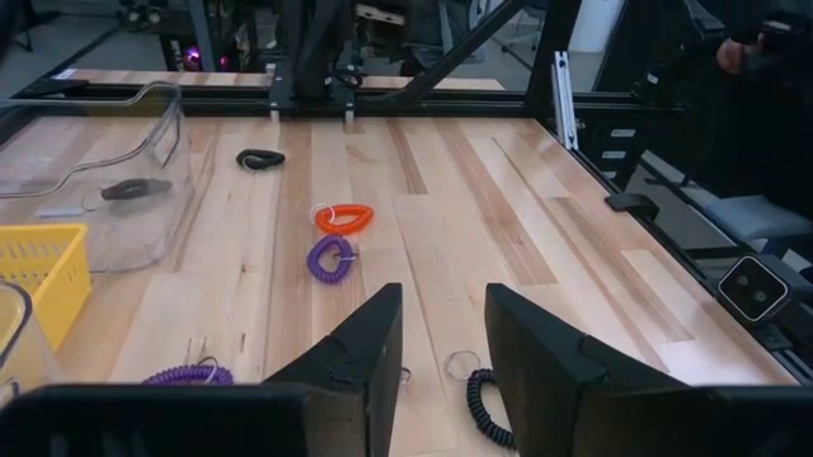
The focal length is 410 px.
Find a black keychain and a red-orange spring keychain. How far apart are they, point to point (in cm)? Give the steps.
Black keychain: at (255, 159), depth ≈ 50.4 cm
Red-orange spring keychain: at (362, 211), depth ≈ 43.5 cm
Gap in the image plane ≈ 15.5 cm
Depth gap = 50.4 - 43.5 = 6.9 cm
Distance = √(gap in the image plane² + depth gap²) = √(15.5² + 6.9²) = 17.0 cm
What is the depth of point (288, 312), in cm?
33.1
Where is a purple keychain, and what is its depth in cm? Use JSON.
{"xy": [328, 277], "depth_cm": 36.1}
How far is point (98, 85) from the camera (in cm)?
61.8
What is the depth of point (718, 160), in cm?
207.9
